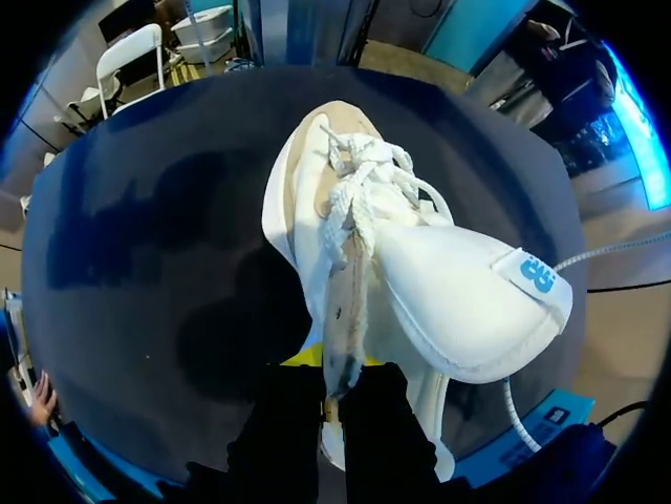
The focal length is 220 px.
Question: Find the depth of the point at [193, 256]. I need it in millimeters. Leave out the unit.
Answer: 191

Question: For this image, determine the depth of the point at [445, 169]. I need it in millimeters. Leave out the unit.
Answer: 246

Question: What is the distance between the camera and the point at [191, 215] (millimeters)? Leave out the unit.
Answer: 195

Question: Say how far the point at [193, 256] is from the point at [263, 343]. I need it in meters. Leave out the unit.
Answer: 0.111

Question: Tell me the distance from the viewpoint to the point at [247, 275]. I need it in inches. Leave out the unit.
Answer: 7.8

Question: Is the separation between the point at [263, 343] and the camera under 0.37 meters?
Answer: Yes

